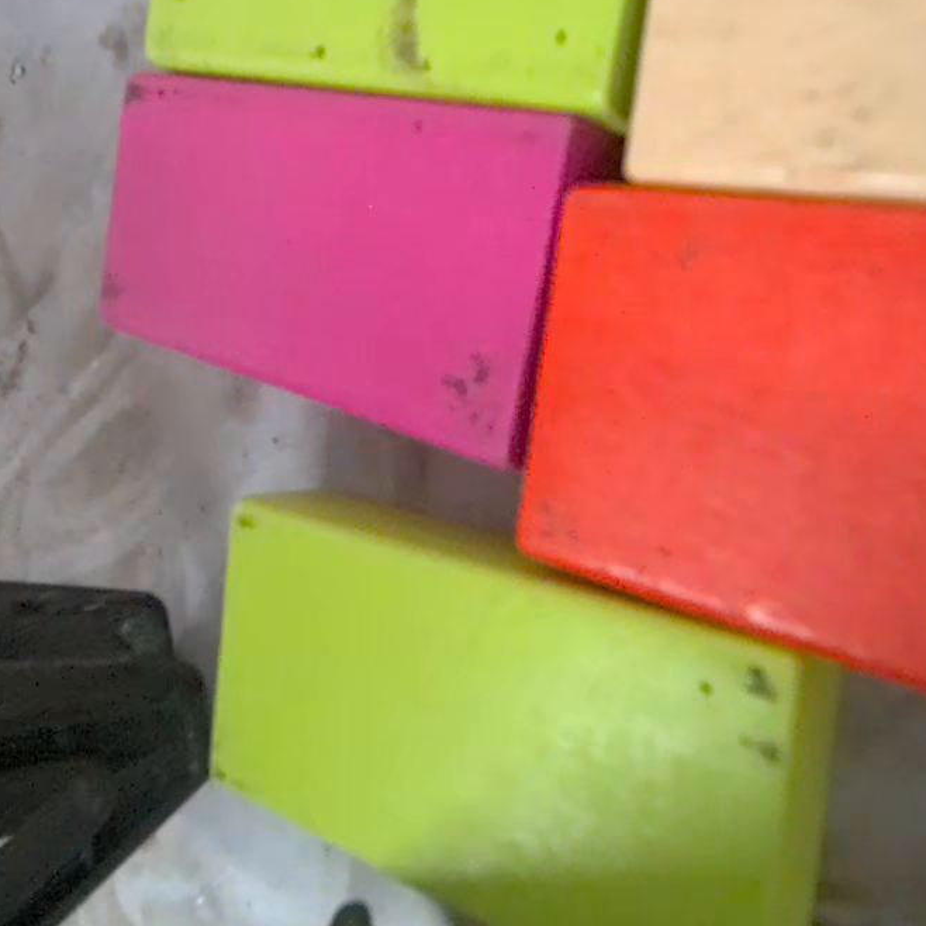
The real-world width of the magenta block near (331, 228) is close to 2.7cm.
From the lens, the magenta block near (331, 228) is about 9.1cm away.
